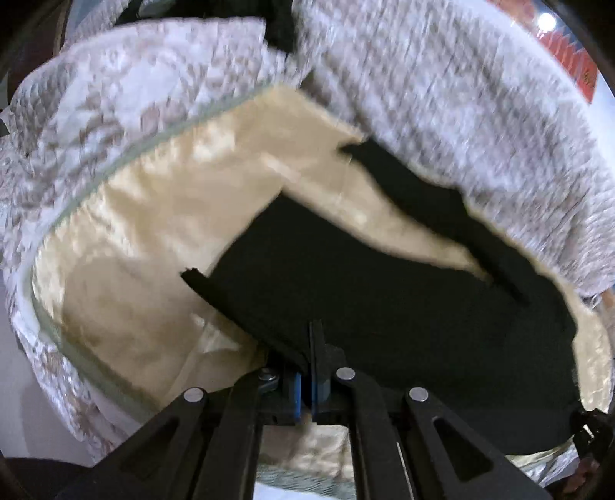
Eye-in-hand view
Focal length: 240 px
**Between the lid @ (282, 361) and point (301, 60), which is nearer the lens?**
Not in the image

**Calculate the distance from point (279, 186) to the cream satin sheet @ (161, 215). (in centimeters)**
11 cm

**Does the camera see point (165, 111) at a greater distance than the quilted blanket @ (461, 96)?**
No

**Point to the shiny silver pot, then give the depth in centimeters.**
No shiny silver pot visible

